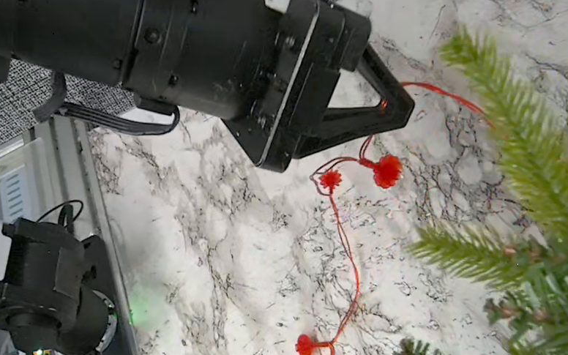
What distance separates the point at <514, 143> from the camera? 18.2 cm
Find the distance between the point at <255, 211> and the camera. 53.7 cm
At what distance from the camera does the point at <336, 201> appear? 52.4 cm
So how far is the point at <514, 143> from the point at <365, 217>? 33.0 cm
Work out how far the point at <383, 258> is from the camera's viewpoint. 47.9 cm
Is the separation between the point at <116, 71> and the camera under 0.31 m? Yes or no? Yes
